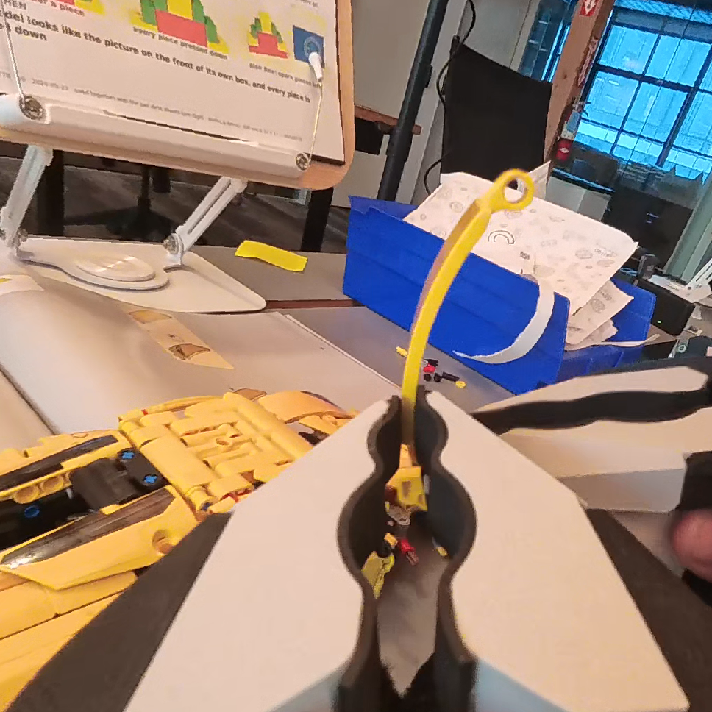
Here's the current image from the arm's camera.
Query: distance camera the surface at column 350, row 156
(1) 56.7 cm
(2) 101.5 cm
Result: 1
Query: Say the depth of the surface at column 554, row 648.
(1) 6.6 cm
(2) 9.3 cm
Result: 1
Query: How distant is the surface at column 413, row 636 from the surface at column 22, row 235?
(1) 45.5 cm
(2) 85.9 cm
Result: 1
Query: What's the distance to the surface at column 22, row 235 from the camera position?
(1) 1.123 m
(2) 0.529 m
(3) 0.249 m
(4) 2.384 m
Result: 2
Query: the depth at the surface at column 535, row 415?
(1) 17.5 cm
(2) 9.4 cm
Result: 1
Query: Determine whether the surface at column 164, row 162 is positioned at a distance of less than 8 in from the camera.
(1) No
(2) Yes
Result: 1
